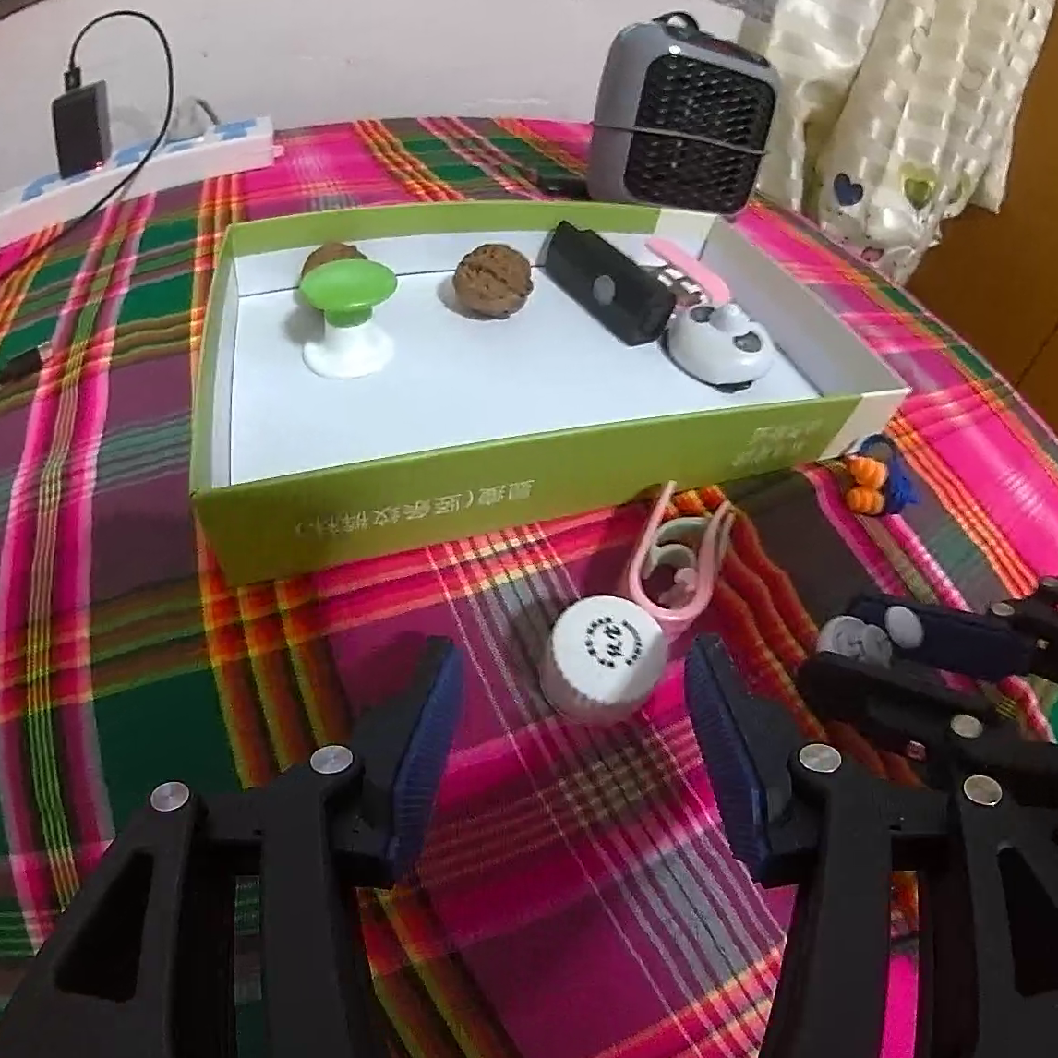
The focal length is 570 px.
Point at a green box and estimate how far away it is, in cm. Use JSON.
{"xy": [437, 428], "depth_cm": 17.4}
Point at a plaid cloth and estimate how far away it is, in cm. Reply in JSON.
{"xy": [607, 891], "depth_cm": 10.1}
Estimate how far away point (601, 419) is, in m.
0.193
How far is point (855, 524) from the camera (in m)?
0.190
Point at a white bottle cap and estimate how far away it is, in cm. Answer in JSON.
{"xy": [607, 649], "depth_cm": 12.0}
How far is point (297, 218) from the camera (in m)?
0.185
